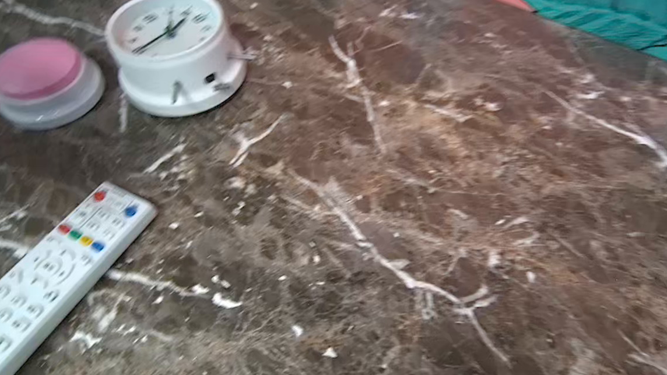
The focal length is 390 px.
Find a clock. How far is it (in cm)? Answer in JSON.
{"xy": [172, 45], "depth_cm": 35.4}
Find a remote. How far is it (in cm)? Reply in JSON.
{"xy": [12, 317], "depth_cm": 25.6}
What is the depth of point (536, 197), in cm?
34.6
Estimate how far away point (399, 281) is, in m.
0.30
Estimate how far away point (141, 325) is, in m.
0.28
